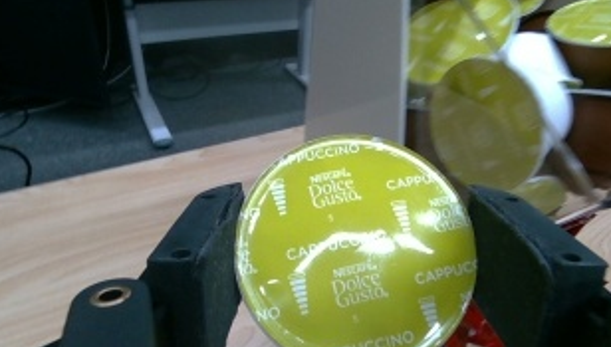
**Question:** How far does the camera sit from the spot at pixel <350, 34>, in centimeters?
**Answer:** About 21.1 centimeters.

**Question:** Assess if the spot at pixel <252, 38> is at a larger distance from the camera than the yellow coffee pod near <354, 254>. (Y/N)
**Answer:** Y

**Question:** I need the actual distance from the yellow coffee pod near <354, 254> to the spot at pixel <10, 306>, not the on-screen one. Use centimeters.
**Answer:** It's about 33.8 centimeters.

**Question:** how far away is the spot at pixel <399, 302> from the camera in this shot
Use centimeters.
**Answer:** Somewhere near 7.6 centimeters.

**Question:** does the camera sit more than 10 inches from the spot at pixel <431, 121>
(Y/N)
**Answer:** N

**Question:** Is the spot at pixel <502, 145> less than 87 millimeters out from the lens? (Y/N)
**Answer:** N

